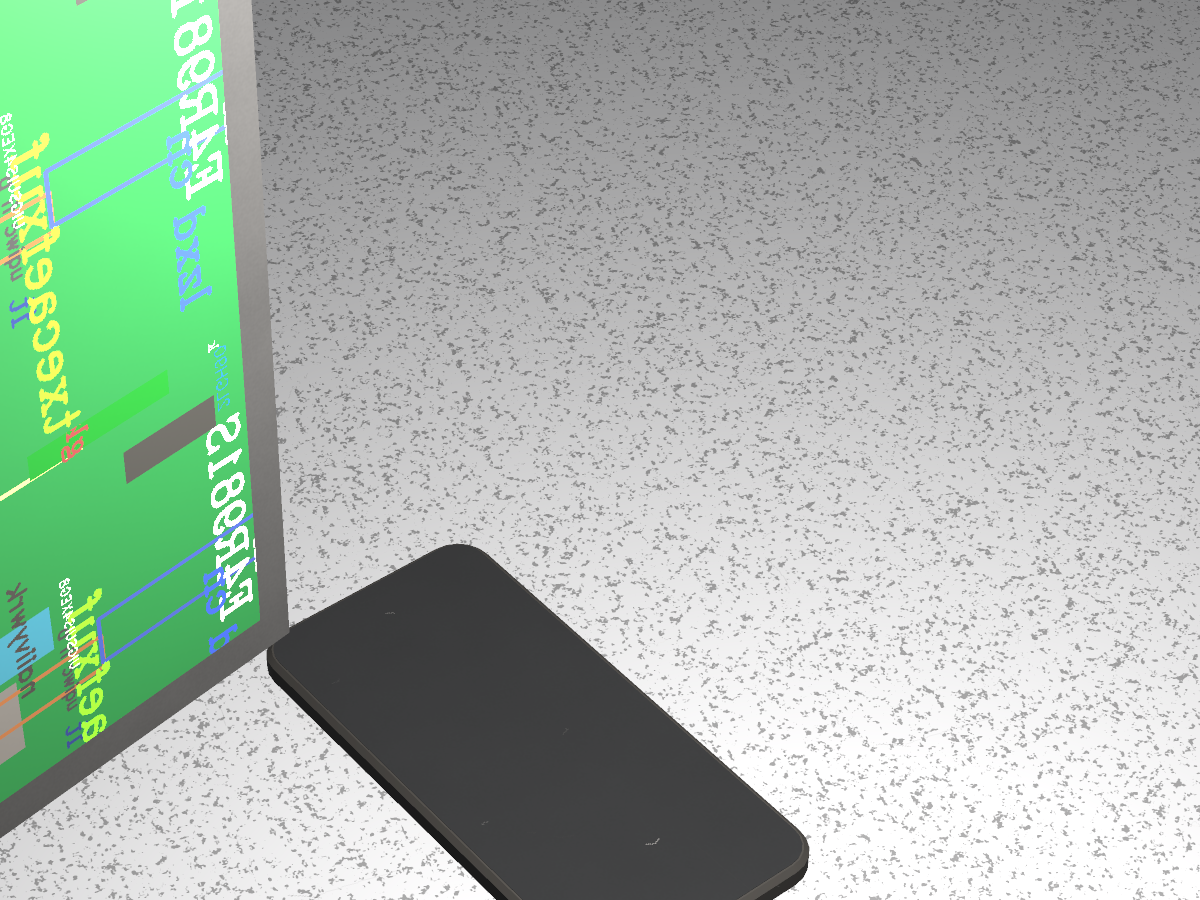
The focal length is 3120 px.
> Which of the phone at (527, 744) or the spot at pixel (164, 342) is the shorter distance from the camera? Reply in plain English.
The spot at pixel (164, 342) sits closer.
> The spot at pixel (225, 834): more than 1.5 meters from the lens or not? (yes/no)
No.
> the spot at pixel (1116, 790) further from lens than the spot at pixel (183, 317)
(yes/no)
Yes.
